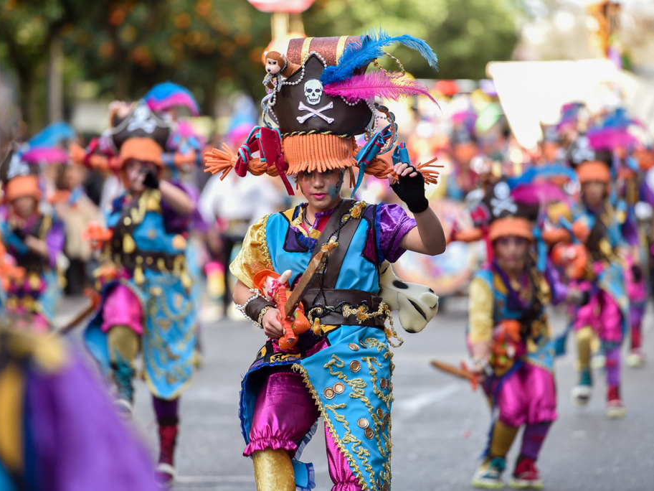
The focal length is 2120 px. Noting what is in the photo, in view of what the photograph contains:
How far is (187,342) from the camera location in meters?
13.0

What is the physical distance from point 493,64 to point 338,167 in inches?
654

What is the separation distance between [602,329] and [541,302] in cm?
398

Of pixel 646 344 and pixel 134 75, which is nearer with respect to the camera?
pixel 646 344

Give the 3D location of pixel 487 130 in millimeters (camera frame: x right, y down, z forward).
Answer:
(2473, -1776, 32796)

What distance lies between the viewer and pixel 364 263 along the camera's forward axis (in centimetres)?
795

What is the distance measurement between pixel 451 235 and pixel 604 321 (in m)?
3.35

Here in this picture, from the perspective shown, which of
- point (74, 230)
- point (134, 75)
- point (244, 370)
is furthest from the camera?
point (134, 75)

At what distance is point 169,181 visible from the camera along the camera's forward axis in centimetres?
1304

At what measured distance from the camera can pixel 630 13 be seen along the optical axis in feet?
253

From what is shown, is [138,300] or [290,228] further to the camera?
[138,300]

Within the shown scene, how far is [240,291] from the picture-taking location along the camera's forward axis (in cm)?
840

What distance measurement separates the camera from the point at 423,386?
18.0 m

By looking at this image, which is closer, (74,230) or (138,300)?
(138,300)

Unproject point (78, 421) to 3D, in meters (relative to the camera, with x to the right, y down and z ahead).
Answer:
(-0.40, 0.28, 3.42)

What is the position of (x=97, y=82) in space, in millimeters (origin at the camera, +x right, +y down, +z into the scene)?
(-6150, -4379, 56997)

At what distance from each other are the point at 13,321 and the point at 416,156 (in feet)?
86.1

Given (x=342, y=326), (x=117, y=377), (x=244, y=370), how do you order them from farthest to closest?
(x=244, y=370), (x=117, y=377), (x=342, y=326)

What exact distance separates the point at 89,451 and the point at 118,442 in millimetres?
90

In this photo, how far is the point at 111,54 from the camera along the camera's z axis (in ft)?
142

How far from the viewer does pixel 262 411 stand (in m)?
7.83

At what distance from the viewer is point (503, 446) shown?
1143cm

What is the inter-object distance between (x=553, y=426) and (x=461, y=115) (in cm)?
1908
